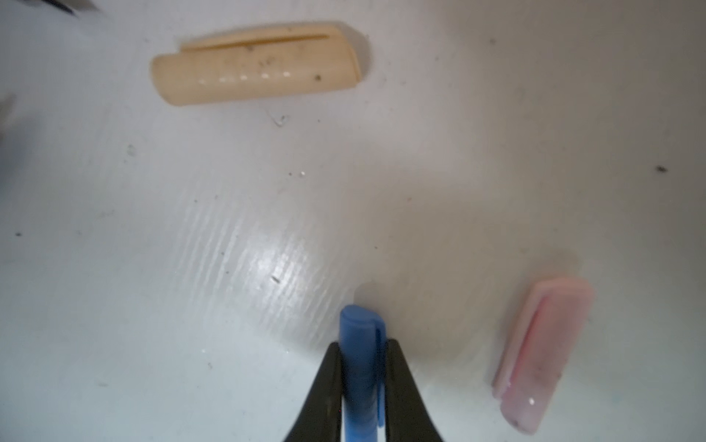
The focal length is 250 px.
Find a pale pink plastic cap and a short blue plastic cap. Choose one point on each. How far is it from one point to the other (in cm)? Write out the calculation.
Pale pink plastic cap: pixel (542, 352), depth ≈ 9.1 cm
Short blue plastic cap: pixel (360, 344), depth ≈ 8.4 cm
Offset across the image ≈ 6.7 cm
Depth offset = 9.1 - 8.4 = 0.7 cm
Distance = √(offset across the image² + depth offset²) = √(6.7² + 0.7²) = 6.7 cm
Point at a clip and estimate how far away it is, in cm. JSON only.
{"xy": [256, 65], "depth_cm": 6.8}
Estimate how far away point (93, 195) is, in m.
0.085
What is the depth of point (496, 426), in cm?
10.7
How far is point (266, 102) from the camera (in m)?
0.079
